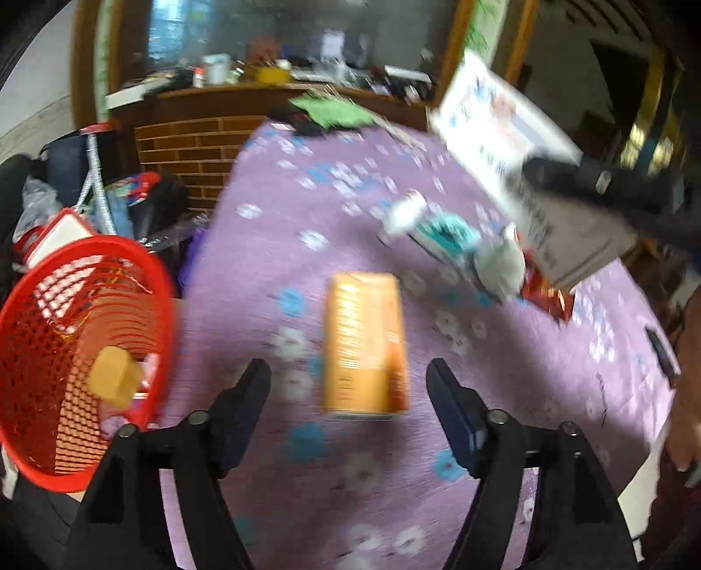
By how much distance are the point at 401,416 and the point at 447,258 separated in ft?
0.574

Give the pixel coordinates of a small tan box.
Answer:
(114, 379)

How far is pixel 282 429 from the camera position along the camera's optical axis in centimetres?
13.6

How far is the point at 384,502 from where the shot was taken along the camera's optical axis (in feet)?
0.380

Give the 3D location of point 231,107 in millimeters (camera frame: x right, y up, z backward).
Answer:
(-368, 576, -637)

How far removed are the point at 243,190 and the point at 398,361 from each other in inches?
10.35

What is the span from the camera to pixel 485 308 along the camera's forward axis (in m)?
0.234

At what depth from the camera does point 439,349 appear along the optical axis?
0.639 ft

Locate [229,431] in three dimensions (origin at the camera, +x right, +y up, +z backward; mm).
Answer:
(-35, -41, -67)

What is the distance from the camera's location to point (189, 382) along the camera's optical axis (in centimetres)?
14.0

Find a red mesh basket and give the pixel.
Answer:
[66,351]

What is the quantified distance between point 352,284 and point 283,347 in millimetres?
64

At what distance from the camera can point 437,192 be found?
1.274ft

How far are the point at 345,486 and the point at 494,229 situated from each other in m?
0.379

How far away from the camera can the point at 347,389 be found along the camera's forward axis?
0.478 feet

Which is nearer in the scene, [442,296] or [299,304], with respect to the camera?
[299,304]

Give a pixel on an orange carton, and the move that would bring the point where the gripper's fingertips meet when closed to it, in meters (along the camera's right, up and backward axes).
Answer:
(364, 341), offset (0.010, 0.004, -0.034)

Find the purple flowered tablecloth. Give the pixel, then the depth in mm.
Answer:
(271,263), 220 mm

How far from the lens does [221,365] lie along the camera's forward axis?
15.3 centimetres
